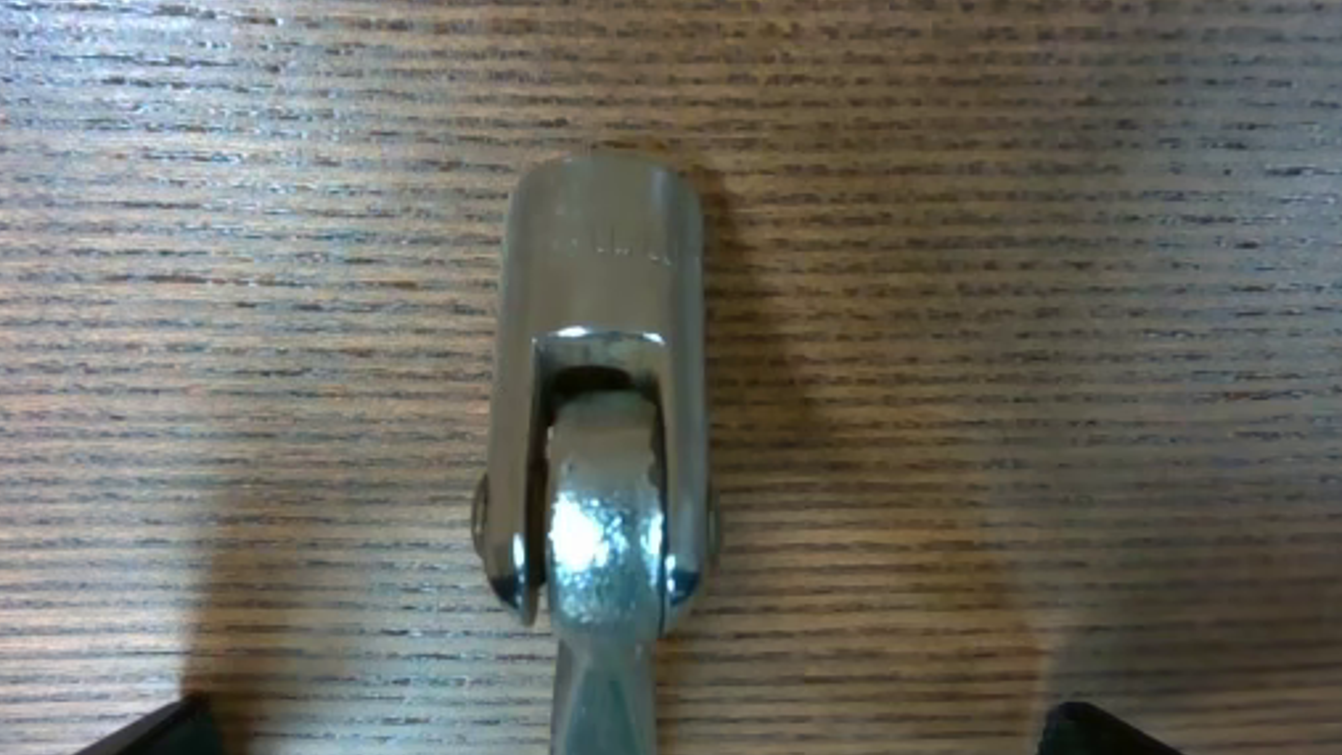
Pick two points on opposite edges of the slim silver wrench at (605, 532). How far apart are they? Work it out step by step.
Real size ≈ 1.7 cm
Edge pixels: (475, 532), (713, 532)
Size in pixels = 713 - 475 = 238 px
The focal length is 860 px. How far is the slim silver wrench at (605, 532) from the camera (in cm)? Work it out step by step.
Depth = focal length · real size / size in pixels = 860 · 1.7 / 238 = 6.1 cm
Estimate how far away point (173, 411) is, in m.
0.085
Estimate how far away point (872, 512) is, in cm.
9.1
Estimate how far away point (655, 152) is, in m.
0.077
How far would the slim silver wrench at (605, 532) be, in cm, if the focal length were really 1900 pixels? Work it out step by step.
Depth = focal length · real size / size in pixels = 1900 · 1.7 / 238 = 13.6 cm
